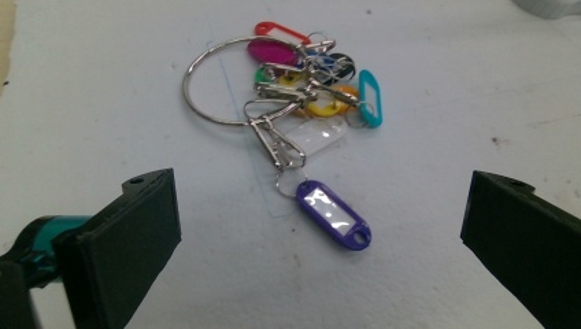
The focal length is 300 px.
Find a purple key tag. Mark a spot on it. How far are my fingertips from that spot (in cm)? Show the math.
Where the fingertips would meet: pixel (315, 184), depth ≈ 11.4 cm
Purple key tag: pixel (333, 214), depth ≈ 16.3 cm
Ahead = object depth - fingertip depth = 16.3 - 11.4 = 4.9 cm
Right of the fingertips ≈ 1.4 cm
Down from the fingertips ≈ 2.0 cm
Straight-line distance = sqrt(ahead^2 + right^2 + down^2) = sqrt(4.9^2 + 1.4^2 + 2.0^2) = 5.5 cm
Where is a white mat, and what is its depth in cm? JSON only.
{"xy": [103, 103], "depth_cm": 18.5}
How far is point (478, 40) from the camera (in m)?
0.28
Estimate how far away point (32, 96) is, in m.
0.18
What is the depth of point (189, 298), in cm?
13.7
